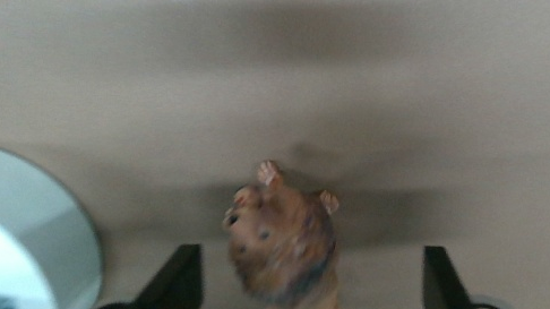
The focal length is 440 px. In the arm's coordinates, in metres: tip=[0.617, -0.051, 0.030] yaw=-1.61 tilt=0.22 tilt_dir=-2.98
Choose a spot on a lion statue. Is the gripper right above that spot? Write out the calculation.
Lion statue: at (283, 254)
Spot straight below the gripper: (313, 261)
Offset right in the image ≈ -0.007 m
Offset up in the image ≈ 0.025 m
Image right, in the arm's axes = (cos(yaw), sin(yaw)) = (cos(-1.61), sin(-1.61)) = (-0.039, -0.999)
Image up, in the arm's axes = (-sin(yaw), cos(yaw)) = (0.999, -0.039)
Move = offset right * image right + offset up * image up = -0.007 * (-0.039, -0.999) + 0.025 * (0.999, -0.039) = (0.025, 0.006) m
New position = tip + move = (0.617, -0.051) + (0.025, 0.006) = (0.642, -0.045) m
Distance to move = sqrt(0.025^2 + 0.006^2) = 0.026 m
Lined up (within 0.02 m)? 0.026 >= 0.02, so no
